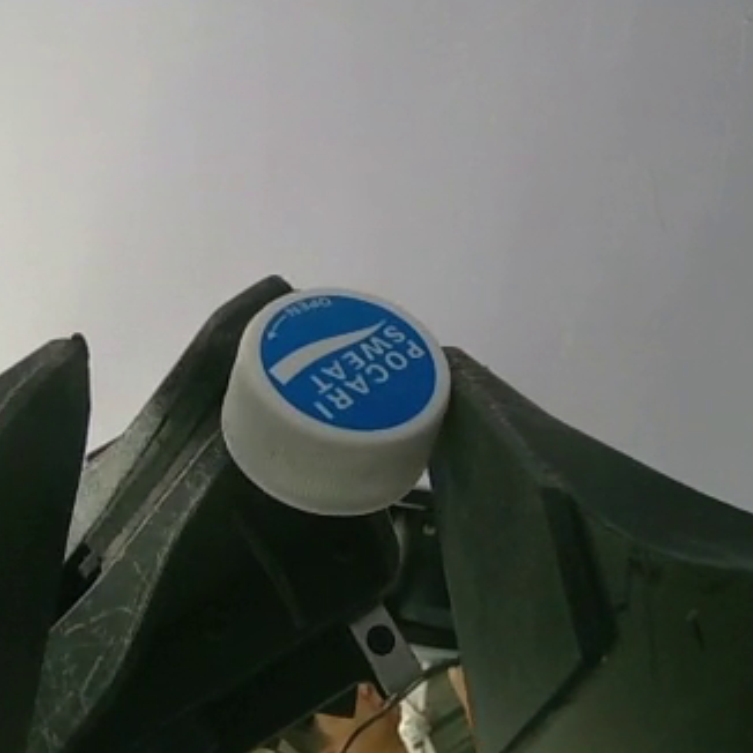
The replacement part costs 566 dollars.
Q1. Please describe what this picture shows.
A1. The picture shows a white bottle cap with a blue Pocari Sweat top held between the dark fingers of a gripper, against a plain greyish background.

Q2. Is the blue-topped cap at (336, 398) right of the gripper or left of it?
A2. Should be right.

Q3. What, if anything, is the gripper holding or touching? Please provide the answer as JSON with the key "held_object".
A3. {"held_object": "bottle cap"}

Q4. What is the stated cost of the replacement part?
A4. The stated cost of the replacement part is 566 dollars.

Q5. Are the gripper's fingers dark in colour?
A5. Yes, the gripper's fingers are dark in colour.

